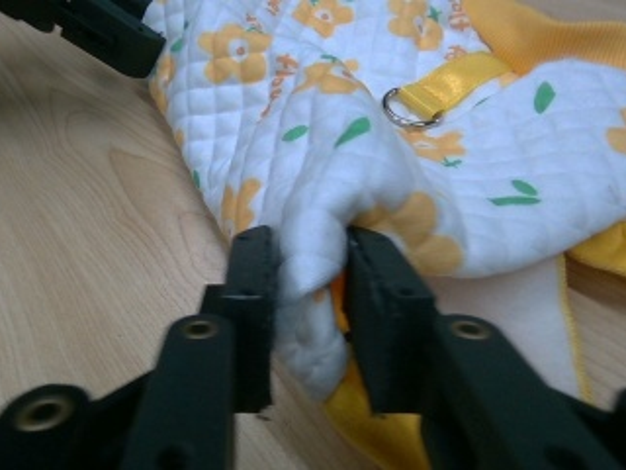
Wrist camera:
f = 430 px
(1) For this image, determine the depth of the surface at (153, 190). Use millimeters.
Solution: 176 mm.
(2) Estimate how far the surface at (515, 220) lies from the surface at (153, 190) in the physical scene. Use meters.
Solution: 0.135 m.
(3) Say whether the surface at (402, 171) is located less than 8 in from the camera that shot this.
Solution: Yes.
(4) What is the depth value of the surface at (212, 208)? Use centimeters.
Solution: 15.9 cm.
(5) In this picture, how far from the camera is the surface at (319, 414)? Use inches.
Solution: 4.8 in.
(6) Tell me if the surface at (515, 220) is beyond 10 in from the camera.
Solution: No.
